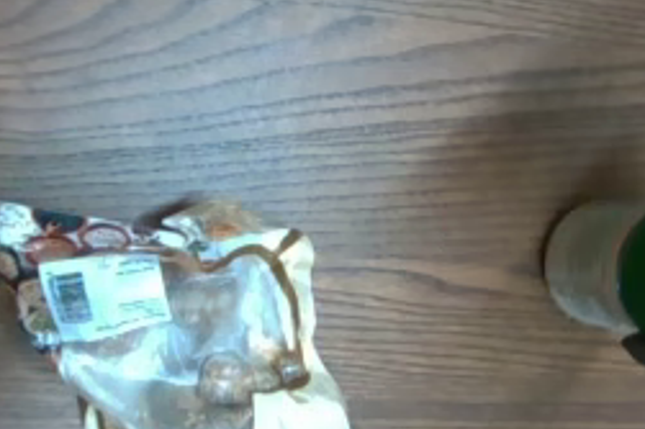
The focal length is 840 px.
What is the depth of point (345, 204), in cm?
41.4
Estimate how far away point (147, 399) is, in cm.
37.0
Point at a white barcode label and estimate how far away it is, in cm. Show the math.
Pixel: (106, 291)
Edges: (50, 305), (164, 283)
Size in pixels = √((164 - 50)² + (305 - 283)²) = 116 px
Actual size ≈ 4.8 cm
Depth = focal length · actual size / size in pixels = 840 · 4.8 / 116 = 34.8 cm
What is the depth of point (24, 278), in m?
0.346
